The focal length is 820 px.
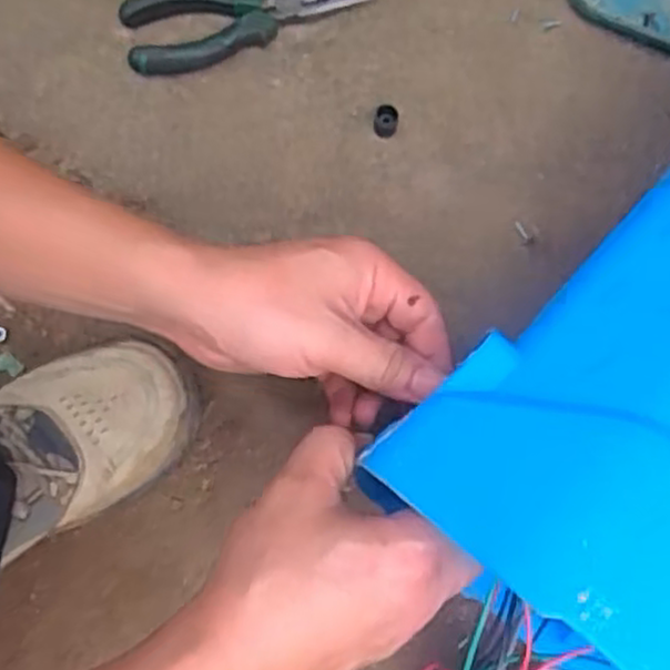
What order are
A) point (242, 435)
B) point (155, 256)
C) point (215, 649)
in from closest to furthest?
point (215, 649)
point (155, 256)
point (242, 435)

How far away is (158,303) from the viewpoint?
353 mm

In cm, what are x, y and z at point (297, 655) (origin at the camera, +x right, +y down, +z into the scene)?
(-1.3, 11.3, 28.8)

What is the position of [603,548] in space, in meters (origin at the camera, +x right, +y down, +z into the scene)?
(0.090, 0.071, 0.269)

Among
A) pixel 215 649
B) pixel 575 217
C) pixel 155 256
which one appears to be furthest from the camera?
pixel 575 217

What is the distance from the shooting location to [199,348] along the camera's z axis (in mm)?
366

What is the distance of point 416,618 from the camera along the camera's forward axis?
1.013 ft

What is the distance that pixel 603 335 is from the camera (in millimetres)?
322

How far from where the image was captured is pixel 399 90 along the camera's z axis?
51.9 centimetres

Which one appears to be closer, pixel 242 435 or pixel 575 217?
pixel 575 217

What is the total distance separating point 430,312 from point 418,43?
0.226 meters

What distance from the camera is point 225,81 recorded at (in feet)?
1.699

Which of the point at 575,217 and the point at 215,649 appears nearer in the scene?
the point at 215,649

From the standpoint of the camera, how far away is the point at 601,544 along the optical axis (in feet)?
0.885

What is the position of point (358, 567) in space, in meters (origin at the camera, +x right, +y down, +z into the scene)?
(0.009, 0.084, 0.295)

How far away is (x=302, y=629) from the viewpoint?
0.945 ft

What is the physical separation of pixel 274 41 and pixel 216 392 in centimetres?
23.8

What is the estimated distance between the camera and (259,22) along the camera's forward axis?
0.519 meters

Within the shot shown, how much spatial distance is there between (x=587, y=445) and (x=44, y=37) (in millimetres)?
433

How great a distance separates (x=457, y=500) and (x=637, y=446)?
6.7 cm

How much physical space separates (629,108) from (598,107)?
19 mm

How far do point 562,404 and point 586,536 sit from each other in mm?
55

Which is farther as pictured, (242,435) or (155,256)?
(242,435)
